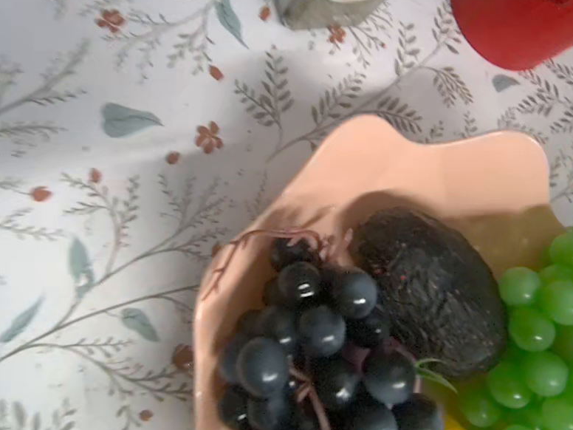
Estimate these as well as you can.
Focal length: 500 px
I'm checking: the point at (359, 357) further than 50 cm from the camera? Answer yes or no. -> no
What depth does the camera see the point at (410, 83) at? -> Estimated at 33.0 cm.
Checking: how far is the point at (203, 130) from the point at (410, 83)? -> 14.2 cm
Please determine how far apart the point at (15, 281) and the point at (359, 357) are. -> Roughly 16.0 cm in a straight line.
The point at (109, 49) is how far from the camera? -> It's 25.8 cm away.
Give me the range from the camera to the point at (203, 130). -> About 27.2 cm from the camera.
Is the gap between the camera and the point at (15, 281) smaller than 12 cm? Answer yes or no. -> no
